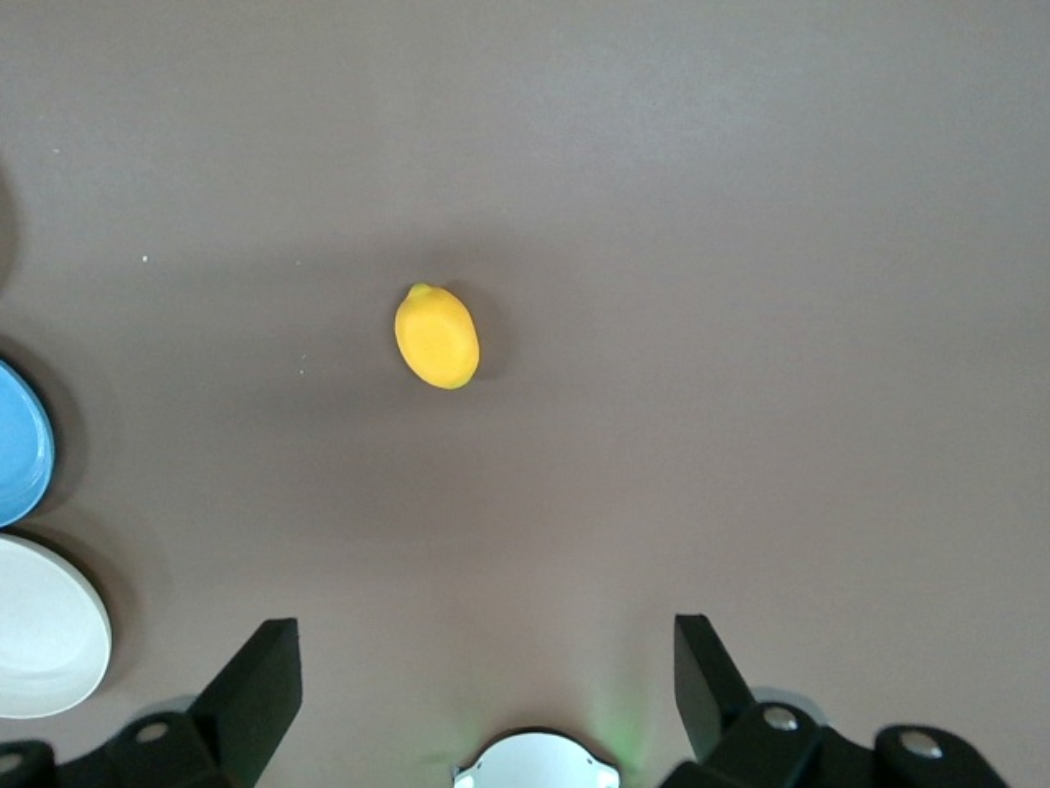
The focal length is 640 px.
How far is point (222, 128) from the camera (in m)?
0.500
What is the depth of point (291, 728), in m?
0.707
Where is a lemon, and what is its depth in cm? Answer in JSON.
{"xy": [435, 332], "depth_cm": 50.7}
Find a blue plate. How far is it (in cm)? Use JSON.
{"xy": [27, 439], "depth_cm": 57.6}
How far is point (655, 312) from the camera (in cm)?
54.6
